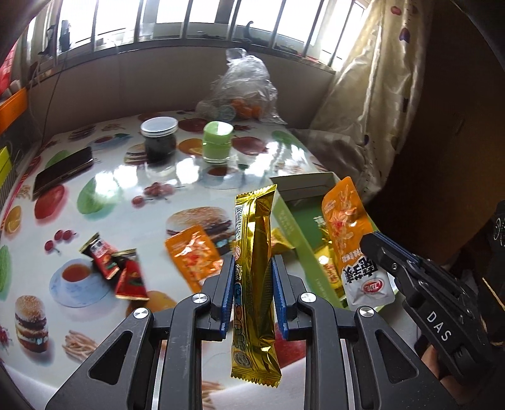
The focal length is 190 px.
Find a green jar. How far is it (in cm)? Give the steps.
Pixel: (218, 142)
Edges: (202, 140), (231, 144)
Apparent size = sqrt((231 - 202)^2 + (144 - 140)^2) = 29 px
Real size ≈ 5.1 cm
Distance from the camera = focal length * real size / apparent size = 190 * 5.1 / 29 = 33.4 cm
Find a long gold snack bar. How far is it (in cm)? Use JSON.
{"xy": [255, 265], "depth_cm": 10.9}
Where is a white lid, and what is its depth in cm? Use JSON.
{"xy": [159, 125], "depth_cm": 29.8}
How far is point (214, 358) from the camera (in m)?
0.154
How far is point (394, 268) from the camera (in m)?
0.101
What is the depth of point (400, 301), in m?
0.217
